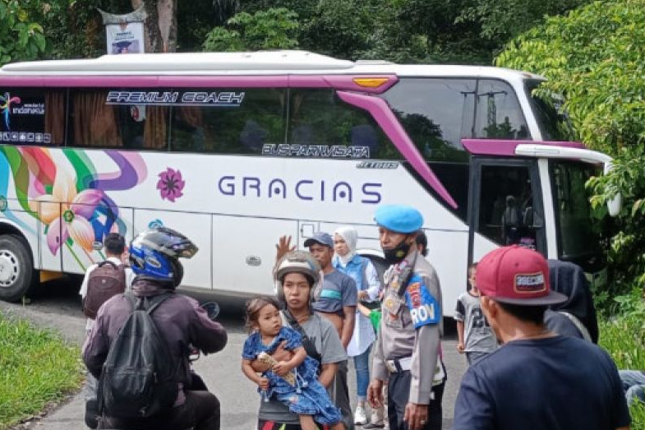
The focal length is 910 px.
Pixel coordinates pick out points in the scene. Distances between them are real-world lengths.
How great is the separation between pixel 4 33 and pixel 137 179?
8.79 meters

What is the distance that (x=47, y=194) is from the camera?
12.4 metres

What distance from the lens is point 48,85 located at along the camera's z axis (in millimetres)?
12432

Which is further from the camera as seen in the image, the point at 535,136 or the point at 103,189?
the point at 103,189

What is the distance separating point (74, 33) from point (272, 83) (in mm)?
10581

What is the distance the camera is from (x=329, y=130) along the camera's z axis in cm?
1115

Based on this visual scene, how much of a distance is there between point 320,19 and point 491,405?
20201 millimetres

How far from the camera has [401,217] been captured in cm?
503

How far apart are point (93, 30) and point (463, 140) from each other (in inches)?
487

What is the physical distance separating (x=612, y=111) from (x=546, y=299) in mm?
7637

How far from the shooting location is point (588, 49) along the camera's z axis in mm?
12681

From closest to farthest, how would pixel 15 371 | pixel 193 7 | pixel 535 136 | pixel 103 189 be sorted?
pixel 15 371 < pixel 535 136 < pixel 103 189 < pixel 193 7

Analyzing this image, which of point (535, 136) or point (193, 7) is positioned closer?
point (535, 136)

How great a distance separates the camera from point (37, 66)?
12.6 metres

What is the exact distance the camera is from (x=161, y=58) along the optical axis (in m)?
12.0

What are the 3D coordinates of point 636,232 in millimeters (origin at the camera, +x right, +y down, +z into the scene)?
(3800, 212, 11192)

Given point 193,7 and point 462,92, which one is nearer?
point 462,92

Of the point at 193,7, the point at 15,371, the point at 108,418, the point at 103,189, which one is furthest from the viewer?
the point at 193,7

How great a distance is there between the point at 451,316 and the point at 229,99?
13.0 ft

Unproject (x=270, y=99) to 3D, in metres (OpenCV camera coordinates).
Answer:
(-0.65, -1.46, 11.43)

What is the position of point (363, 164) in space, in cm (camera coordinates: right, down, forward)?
(49, -60, 1091)

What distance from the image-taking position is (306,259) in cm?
513

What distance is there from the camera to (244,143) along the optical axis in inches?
454
